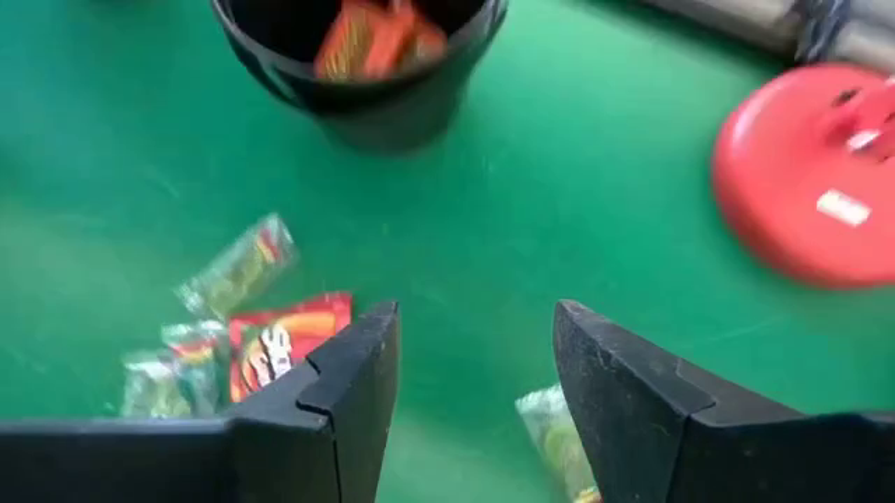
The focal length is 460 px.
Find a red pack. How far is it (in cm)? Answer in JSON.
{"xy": [274, 336], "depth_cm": 27.4}
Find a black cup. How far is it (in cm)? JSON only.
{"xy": [386, 113], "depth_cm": 23.1}
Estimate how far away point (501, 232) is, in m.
0.303
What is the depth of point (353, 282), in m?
0.296
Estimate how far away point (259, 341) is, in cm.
27.3
